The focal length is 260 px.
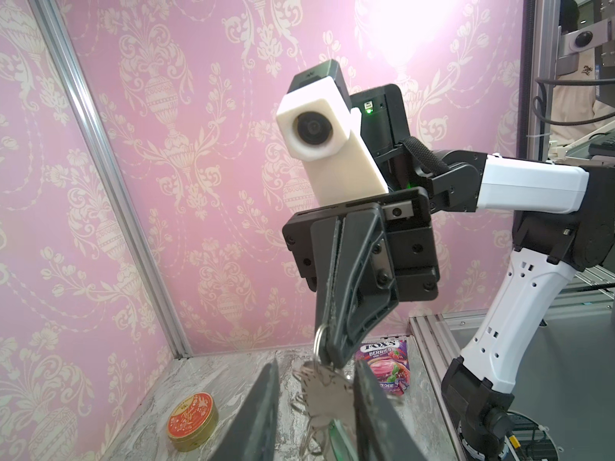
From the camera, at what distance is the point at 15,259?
19.60 inches

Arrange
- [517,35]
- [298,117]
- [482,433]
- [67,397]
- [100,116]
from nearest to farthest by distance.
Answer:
[298,117], [482,433], [517,35], [67,397], [100,116]

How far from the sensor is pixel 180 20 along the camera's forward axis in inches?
22.47

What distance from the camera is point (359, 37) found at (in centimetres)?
53.8

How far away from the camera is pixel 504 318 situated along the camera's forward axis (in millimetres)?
361

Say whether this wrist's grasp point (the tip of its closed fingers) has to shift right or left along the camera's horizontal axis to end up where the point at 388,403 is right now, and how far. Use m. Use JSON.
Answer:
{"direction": "right", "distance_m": 0.020}

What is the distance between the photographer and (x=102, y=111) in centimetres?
65.6

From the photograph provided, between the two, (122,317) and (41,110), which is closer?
(41,110)

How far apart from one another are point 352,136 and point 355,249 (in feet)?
0.203

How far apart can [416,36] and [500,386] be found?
0.607 m

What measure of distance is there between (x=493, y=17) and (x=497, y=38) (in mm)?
37

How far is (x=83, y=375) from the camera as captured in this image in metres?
0.586

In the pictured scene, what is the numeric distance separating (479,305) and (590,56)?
572mm

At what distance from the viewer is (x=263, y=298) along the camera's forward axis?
783mm

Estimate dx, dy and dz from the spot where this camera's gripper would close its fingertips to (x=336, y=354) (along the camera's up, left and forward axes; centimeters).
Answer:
(-0.1, -1.0, 1.8)

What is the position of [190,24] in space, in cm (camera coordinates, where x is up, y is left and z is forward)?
(42.3, 25.5, 57.0)

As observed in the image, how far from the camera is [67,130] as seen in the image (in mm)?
609

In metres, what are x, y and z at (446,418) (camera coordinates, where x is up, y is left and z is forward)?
(-0.333, -0.264, 0.486)

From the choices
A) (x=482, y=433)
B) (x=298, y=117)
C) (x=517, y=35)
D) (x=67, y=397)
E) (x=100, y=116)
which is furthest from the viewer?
(x=100, y=116)

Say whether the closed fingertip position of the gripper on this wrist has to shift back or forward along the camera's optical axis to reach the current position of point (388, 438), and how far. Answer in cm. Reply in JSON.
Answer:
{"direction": "back", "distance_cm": 3.4}

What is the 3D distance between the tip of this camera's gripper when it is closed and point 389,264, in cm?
8.9

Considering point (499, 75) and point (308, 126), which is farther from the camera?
point (499, 75)

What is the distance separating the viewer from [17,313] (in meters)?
0.491

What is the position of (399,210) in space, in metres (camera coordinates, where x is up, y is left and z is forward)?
(0.012, -0.061, 0.170)

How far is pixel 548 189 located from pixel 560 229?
0.069 meters

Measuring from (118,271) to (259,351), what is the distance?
0.427m

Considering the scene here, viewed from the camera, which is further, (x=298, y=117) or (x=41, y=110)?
(x=41, y=110)
